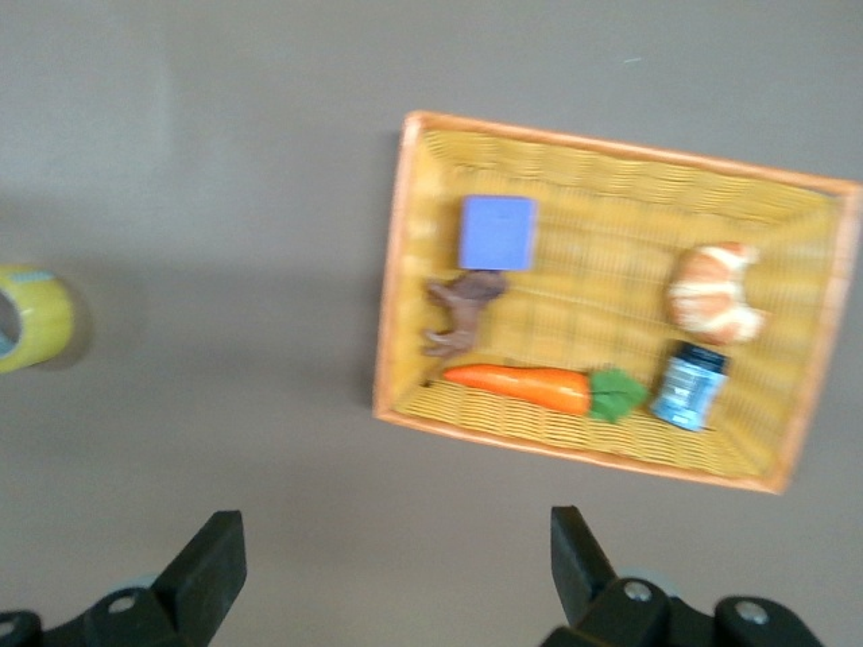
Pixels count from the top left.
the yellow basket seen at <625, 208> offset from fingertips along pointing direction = 35.8 centimetres
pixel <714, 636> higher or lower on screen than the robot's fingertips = lower
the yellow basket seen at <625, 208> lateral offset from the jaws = right by 19.9 centimetres
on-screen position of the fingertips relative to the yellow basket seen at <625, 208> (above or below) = below
